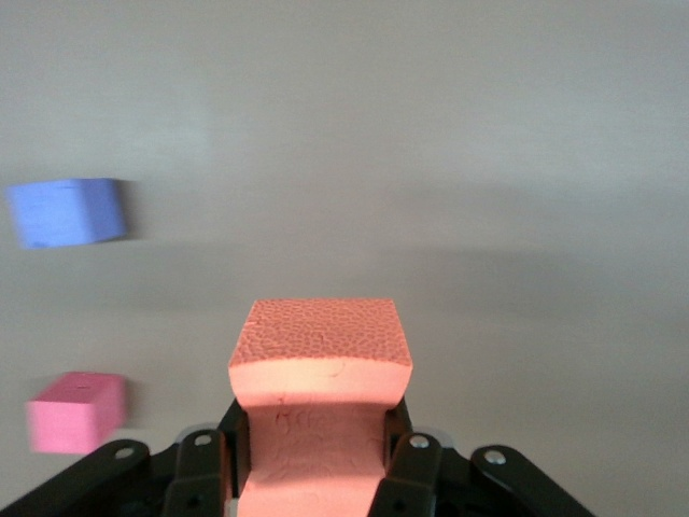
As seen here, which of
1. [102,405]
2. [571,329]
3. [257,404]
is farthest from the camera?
[571,329]

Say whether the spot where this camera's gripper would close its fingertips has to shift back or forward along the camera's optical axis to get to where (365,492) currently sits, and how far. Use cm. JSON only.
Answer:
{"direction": "back", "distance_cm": 1.9}

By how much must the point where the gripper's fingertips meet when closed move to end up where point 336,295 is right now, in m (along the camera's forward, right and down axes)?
(0.294, -0.002, -0.027)

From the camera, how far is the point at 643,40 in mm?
409

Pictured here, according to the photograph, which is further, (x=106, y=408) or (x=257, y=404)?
(x=106, y=408)

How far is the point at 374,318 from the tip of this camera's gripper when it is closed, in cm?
4.6

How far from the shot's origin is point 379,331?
154 mm

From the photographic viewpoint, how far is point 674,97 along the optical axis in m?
0.422

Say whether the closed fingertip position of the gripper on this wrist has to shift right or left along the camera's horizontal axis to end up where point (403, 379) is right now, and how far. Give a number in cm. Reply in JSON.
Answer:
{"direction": "right", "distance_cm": 2.8}

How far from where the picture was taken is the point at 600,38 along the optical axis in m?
0.408

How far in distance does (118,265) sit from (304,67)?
28.3 centimetres

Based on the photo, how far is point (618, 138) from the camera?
1.409ft

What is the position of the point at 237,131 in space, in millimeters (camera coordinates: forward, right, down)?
(417, -111, -132)

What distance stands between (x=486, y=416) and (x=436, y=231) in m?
0.234

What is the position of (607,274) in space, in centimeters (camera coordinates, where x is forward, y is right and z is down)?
(46.2, 29.0, 1.2)

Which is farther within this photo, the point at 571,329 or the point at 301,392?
the point at 571,329

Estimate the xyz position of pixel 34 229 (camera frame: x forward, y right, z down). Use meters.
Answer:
(0.376, -0.285, -0.030)

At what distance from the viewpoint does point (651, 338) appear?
48.1cm

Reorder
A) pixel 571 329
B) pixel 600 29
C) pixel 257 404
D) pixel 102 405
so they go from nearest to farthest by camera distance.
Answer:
pixel 257 404, pixel 600 29, pixel 102 405, pixel 571 329

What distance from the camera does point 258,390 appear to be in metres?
0.136

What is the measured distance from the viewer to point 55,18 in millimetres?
390

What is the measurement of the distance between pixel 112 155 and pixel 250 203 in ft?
0.477

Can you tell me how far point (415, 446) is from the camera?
114 mm

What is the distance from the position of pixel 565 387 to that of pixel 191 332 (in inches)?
17.30

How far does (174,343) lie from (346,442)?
14.91 inches

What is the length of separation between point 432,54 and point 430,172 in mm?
114
